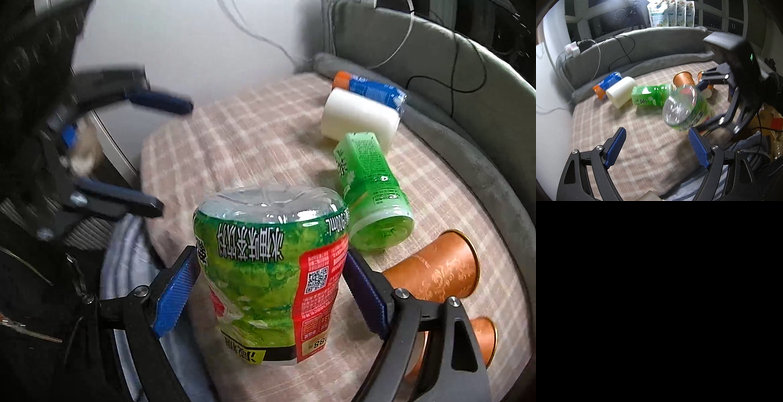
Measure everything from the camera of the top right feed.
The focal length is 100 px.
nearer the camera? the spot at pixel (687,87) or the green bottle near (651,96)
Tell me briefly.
The spot at pixel (687,87) sits closer.
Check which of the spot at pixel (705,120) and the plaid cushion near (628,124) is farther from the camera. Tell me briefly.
The plaid cushion near (628,124), by depth.
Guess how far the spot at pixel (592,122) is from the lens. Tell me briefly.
Around 10.6 inches.
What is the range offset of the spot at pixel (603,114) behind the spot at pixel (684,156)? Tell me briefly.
Depth difference is 3.8 inches.
